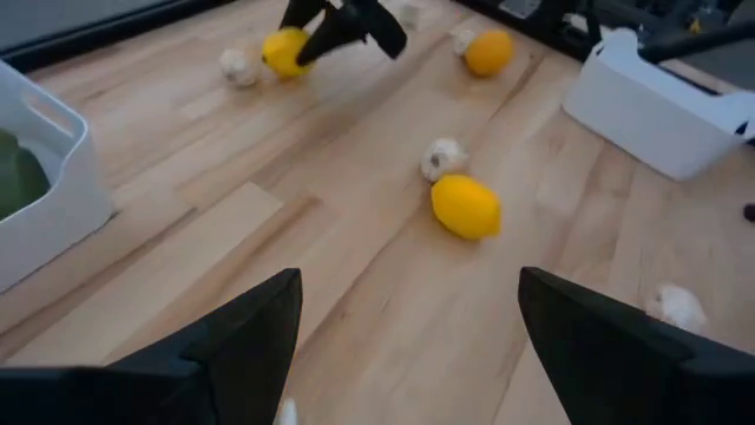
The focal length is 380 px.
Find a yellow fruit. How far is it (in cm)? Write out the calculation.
Position in the image: (465, 202)
Edges: (433, 207), (500, 207)
Size in the image = 500 - 433 = 67 px
Real size: about 5.8 cm
Distance = focal length * real size / size in the image = 380 * 5.8 / 67 = 32.9 cm
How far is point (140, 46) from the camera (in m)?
0.40
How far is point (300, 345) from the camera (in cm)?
26.6
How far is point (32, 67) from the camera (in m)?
0.35
